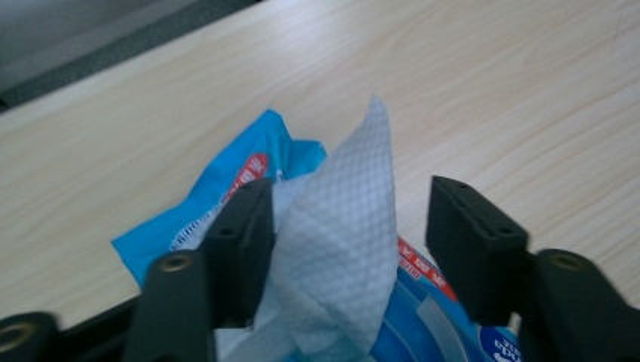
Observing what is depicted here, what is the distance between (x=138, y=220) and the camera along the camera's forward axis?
0.208m

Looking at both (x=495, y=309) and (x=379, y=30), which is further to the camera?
(x=379, y=30)

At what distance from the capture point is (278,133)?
0.174 meters

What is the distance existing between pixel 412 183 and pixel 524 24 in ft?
0.567

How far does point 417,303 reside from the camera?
0.143 m

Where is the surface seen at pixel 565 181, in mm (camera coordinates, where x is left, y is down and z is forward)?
(-153, 0, 202)

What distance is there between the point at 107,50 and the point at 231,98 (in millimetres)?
1321

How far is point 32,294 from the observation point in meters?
0.192

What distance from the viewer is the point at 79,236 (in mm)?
206

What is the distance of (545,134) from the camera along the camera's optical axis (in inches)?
8.55

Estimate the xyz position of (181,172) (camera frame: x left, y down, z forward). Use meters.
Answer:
(0.093, -0.006, 0.221)

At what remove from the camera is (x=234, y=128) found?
9.18 inches

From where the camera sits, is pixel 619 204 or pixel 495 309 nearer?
pixel 495 309

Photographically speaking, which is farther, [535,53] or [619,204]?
[535,53]

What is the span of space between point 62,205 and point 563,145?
13.11 inches

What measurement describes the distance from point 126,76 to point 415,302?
0.268 metres

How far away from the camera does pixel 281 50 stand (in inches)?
10.36
